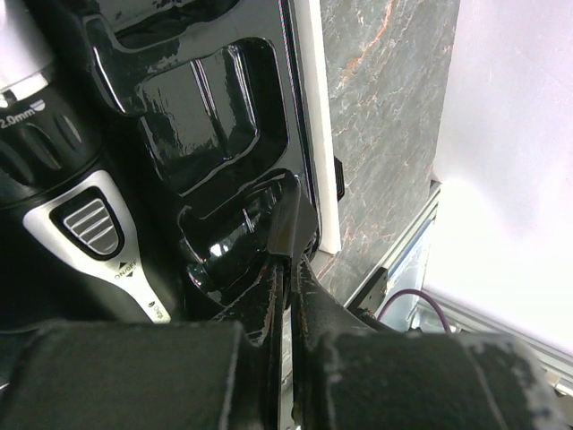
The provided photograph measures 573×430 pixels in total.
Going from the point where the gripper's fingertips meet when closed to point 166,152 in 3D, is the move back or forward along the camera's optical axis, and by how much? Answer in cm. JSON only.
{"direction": "back", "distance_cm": 3.6}

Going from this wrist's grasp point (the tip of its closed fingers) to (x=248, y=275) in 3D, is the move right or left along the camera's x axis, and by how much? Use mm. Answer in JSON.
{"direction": "left", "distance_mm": 19}

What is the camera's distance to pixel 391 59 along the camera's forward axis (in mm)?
310

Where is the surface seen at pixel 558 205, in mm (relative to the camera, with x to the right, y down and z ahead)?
(383, -15, 498)

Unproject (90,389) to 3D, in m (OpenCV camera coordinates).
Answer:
(-0.017, 0.015, 0.030)

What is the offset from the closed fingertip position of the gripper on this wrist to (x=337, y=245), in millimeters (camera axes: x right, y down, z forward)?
(29, -1, 58)

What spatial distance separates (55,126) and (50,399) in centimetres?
7.4

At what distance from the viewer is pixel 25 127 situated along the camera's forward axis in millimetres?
79

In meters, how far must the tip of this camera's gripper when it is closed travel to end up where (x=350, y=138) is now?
0.182

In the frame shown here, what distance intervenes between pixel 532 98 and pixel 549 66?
0.133 feet

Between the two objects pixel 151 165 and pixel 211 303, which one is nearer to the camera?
pixel 151 165

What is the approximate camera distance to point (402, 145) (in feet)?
1.308

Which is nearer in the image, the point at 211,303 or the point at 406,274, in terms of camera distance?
the point at 211,303

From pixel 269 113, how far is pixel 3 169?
0.298 ft

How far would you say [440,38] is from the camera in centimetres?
38.2

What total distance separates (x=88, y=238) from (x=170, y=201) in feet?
0.093

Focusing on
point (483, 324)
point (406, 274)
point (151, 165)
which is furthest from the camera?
point (483, 324)

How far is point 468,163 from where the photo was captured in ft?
1.777

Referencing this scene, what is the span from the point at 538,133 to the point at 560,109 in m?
0.038

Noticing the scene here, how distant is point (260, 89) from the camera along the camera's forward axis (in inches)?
5.34

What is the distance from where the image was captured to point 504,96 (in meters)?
0.456

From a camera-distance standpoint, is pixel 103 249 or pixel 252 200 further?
pixel 252 200

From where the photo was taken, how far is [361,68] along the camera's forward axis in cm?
27.6

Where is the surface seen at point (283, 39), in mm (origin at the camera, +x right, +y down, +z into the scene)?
(-3, -63, 125)

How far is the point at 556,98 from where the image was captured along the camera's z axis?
1.396 ft

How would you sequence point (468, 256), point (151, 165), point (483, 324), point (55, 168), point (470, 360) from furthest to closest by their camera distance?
point (483, 324) > point (468, 256) > point (151, 165) > point (55, 168) > point (470, 360)

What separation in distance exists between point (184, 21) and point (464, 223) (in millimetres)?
616
